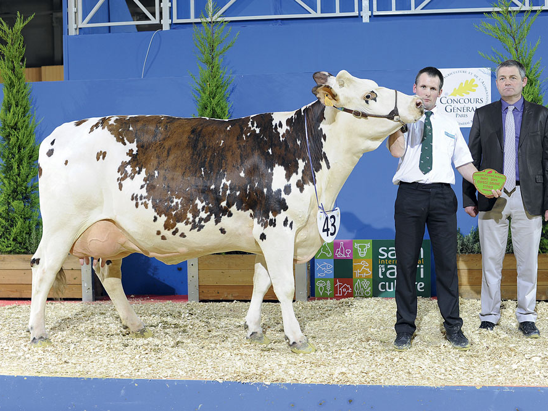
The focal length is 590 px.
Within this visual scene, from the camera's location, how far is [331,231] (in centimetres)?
368

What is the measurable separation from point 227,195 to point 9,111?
393 cm

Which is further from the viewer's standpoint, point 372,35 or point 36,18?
point 36,18

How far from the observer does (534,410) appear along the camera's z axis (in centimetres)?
289

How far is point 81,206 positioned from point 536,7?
248 inches

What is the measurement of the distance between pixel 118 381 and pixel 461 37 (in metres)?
5.57

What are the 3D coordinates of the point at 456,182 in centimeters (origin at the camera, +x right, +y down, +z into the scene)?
(196, -24, 623)

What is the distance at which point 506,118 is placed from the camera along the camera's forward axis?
14.2 ft

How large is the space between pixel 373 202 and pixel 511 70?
93.3 inches

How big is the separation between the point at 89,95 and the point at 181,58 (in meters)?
1.34

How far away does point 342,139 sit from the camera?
12.0 feet

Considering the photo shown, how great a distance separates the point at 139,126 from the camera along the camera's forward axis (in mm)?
3901

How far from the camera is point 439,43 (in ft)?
22.4

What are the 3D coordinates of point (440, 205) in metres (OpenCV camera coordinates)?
(1.08, 0.00, 3.76)

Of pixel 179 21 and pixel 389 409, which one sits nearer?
pixel 389 409

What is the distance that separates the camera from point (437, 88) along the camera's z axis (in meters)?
3.82

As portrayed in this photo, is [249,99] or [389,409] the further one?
[249,99]

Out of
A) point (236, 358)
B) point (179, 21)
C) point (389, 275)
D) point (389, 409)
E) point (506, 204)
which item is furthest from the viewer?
point (179, 21)

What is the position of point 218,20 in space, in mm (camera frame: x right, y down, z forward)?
(-675, -2245, 7101)

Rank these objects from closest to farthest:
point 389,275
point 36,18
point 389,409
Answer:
point 389,409
point 389,275
point 36,18

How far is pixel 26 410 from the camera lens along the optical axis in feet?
10.6

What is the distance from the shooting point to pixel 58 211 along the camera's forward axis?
3.81 meters

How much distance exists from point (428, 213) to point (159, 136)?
183cm
